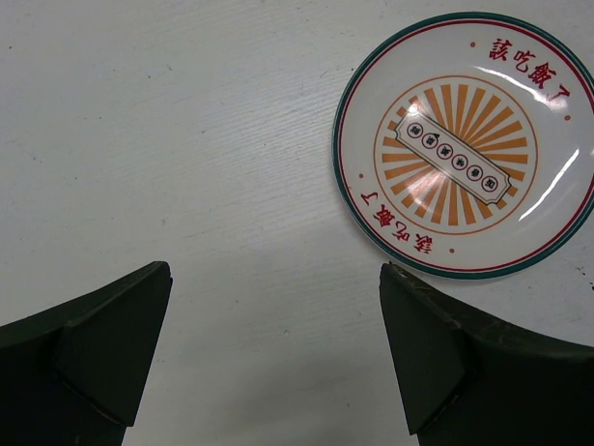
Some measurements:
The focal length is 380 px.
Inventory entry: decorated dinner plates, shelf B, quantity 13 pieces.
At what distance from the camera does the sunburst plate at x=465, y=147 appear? 271 mm
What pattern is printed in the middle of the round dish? It has orange rays spreading out from the center, with a banner of small circled characters across them.
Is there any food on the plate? No, it's empty.
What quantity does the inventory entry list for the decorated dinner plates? 13 pieces
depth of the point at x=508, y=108 269 mm
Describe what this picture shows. Two dark gripper fingers reach in over a pale tabletop, with a decorated plate at the upper right.
